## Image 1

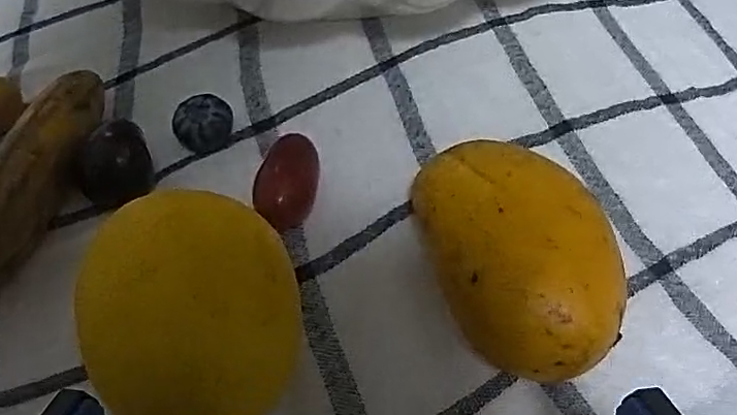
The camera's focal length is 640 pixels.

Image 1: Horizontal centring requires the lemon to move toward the right.
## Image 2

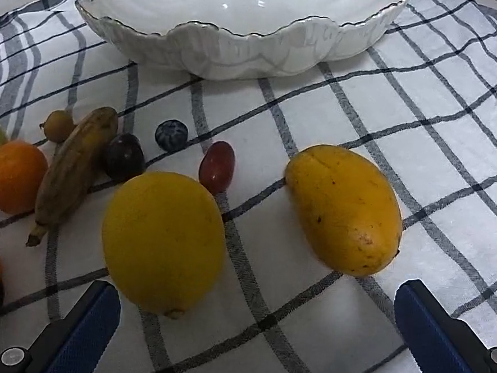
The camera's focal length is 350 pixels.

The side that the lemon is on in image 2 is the left.
